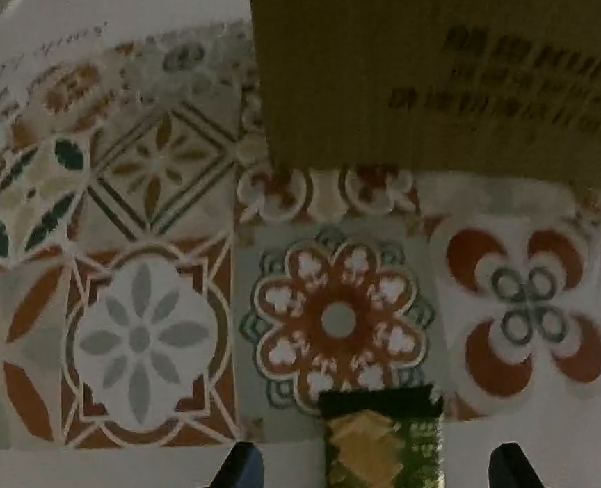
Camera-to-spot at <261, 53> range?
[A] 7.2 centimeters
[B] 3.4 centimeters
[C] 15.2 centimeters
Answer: C
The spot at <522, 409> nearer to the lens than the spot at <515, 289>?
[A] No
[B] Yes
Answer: B
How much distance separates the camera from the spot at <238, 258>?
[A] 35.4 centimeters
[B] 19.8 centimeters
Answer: B
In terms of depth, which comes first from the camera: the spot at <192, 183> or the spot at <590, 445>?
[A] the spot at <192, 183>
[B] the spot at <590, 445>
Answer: B
